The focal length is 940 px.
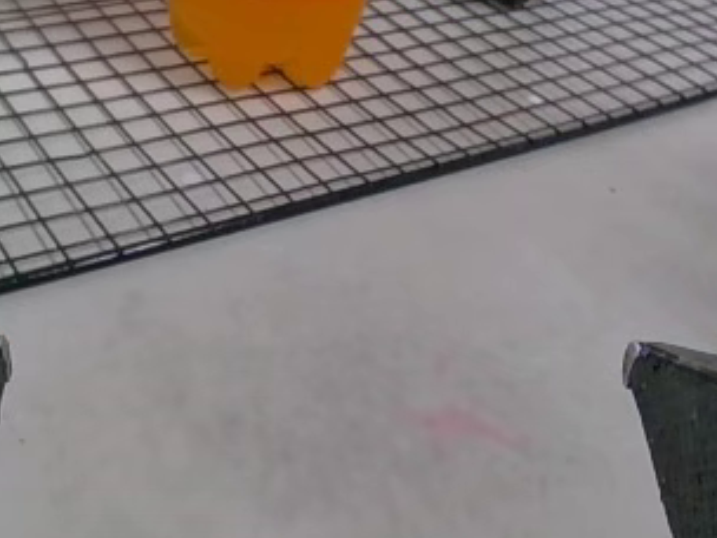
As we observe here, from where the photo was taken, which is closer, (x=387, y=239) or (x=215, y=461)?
(x=215, y=461)

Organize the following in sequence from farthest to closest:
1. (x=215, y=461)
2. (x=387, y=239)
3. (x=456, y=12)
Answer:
(x=456, y=12) > (x=387, y=239) > (x=215, y=461)

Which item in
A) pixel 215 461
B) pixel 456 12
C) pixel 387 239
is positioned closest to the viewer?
pixel 215 461

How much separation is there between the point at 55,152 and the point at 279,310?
0.08m

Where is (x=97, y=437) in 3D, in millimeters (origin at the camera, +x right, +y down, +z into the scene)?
(-50, 33, 174)

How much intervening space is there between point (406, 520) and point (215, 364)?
2.02 inches

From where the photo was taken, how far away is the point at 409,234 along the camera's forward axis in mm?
247

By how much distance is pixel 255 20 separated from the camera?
269mm

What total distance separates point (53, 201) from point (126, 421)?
0.07 metres

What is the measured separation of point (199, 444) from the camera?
179 millimetres

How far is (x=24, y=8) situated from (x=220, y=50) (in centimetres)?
7.9

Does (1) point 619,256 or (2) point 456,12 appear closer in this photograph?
(1) point 619,256

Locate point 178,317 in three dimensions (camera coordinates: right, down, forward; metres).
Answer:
(-0.040, 0.011, 0.205)

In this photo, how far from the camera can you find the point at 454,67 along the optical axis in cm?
32.8

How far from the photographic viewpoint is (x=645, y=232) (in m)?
0.27

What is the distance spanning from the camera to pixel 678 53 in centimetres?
37.4

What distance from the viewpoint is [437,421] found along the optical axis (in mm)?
198

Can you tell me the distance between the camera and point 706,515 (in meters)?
0.09

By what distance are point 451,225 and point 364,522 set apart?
0.333 ft

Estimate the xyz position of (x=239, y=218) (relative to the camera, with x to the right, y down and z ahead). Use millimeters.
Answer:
(-30, -13, 233)

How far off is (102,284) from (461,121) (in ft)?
0.44

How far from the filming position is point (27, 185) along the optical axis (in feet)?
0.76
